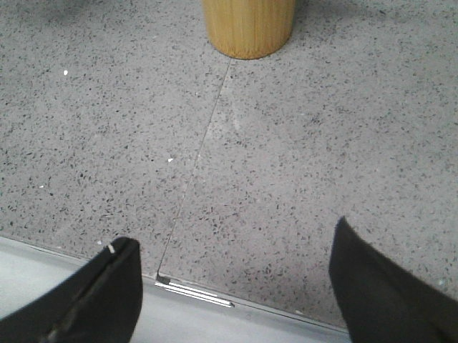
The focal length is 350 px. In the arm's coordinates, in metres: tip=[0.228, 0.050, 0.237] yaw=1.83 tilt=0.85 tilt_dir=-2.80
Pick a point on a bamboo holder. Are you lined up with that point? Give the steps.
Bamboo holder: pixel (245, 28)
Where the gripper would land if it went straight down: (254, 304)
Offset right in the picture: about 0.005 m (as if seen from straight overhead; perspective puts the point's pixel left of the landing spot)
Offset up in the picture: about 0.202 m
Picture right, in the arm's axes = (cos(yaw), sin(yaw)) = (cos(1.83), sin(1.83)) = (-0.256, 0.967)
Picture up, in the arm's axes = (-sin(yaw), cos(yaw)) = (-0.967, -0.256)
Move = offset right * picture right + offset up * picture up = 0.005 * (-0.256, 0.967) + 0.202 * (-0.967, -0.256) = (-0.197, -0.047) m
New position = tip + move = (0.228, 0.050) + (-0.197, -0.047) = (0.031, 0.003) m
Length of the move = sqrt((-0.197)^2 + (-0.047)^2) = 0.203 m
Lined up (within 0.02 m)? 0.203 >= 0.02, so no
